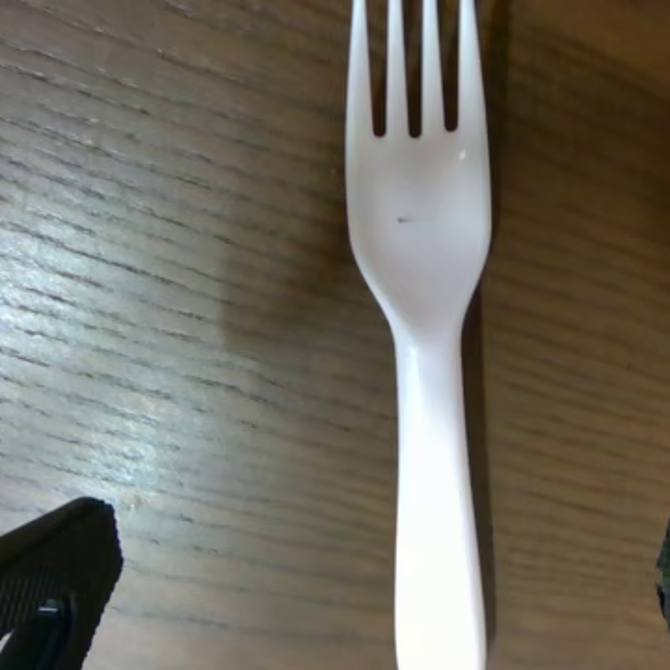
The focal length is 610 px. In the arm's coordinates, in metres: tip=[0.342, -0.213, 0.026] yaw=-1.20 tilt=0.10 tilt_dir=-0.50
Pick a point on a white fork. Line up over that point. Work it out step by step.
White fork: at (419, 211)
Going straight down, the gripper lands at: (370, 431)
Gap right in the image ≈ 0.009 m
Gap up in the image ≈ 0.048 m
Image right, in the arm's axes = (cos(yaw), sin(yaw)) = (cos(-1.20), sin(-1.20)) = (0.362, -0.932)
Image up, in the arm's axes = (-sin(yaw), cos(yaw)) = (0.932, 0.362)
Move = gap right × image right + gap up × image up = 0.009 × (0.362, -0.932) + 0.048 × (0.932, 0.362) = (0.048, 0.009) m
New position = tip + move = (0.342, -0.213) + (0.048, 0.009) = (0.390, -0.204) m
Distance to move = √(0.048² + 0.009²) = 0.049 m
Lined up to begin with (within 0.02 m)? 0.049 ≥ 0.02, so no
